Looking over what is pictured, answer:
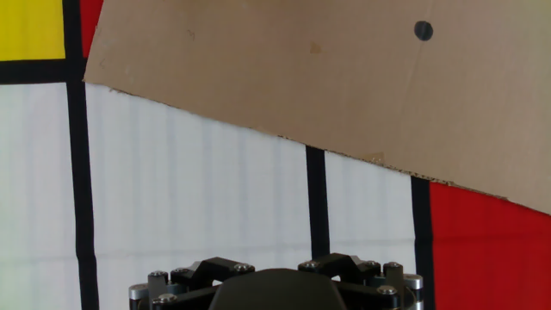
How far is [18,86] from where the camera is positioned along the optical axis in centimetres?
43.6

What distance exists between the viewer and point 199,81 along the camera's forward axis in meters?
0.436

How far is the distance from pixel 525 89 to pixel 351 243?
10.24 inches

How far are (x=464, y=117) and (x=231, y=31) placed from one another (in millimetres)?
279

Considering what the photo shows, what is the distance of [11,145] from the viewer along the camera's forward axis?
1.430 feet

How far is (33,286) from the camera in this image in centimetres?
43.7

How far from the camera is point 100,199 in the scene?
43.8cm

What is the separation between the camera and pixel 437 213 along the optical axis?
445mm

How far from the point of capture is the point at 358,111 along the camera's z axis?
1.435 ft

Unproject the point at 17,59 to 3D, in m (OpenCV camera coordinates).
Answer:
(-0.293, -0.113, 0.436)

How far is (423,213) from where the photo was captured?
0.444 metres

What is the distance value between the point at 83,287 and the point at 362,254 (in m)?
0.316

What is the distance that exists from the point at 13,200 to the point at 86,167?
0.295 ft

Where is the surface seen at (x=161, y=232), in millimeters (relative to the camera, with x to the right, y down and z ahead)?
(-132, 82, 439)

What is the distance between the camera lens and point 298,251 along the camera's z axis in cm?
44.3

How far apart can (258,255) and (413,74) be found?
0.268 m

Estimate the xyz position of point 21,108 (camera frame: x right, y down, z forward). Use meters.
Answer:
(-0.289, -0.059, 0.436)

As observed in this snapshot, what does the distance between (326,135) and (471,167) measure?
0.548 ft
